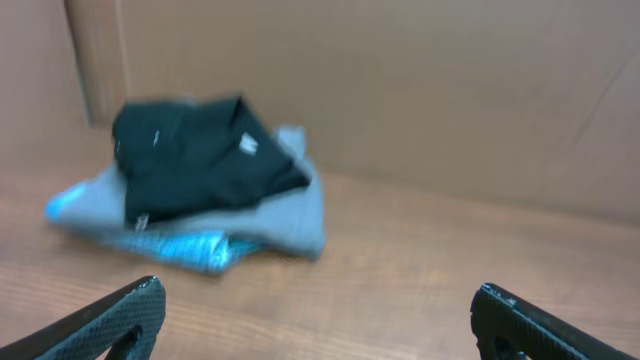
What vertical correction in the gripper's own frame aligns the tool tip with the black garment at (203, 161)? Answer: 2.7 in down
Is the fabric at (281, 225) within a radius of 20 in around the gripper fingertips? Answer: yes
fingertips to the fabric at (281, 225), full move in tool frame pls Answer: 1.7 in left, then 5.2 in down, then 9.2 in forward
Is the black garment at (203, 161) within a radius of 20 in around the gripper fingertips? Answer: yes
